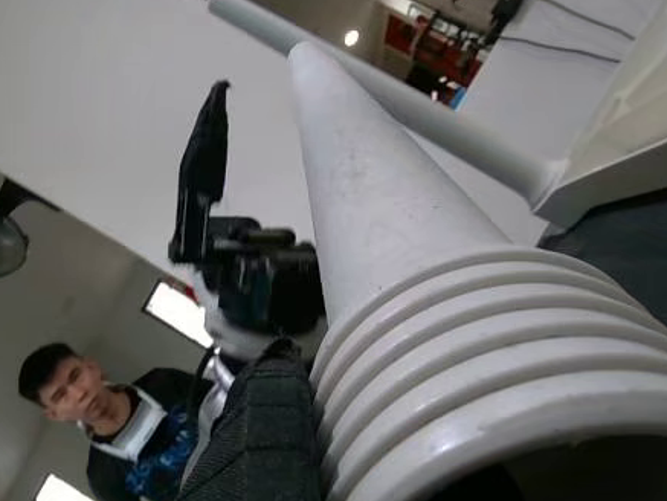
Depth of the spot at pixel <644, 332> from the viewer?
2.5 in
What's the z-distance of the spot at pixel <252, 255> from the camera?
11.4 in
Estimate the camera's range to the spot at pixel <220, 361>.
12.2 in
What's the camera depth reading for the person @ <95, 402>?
55.2 in
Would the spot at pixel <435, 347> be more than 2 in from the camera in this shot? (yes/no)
yes
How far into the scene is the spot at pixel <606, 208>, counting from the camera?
18.2 in
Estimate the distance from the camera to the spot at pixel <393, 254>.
3.7 in
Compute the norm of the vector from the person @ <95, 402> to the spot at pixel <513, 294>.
59.2 in
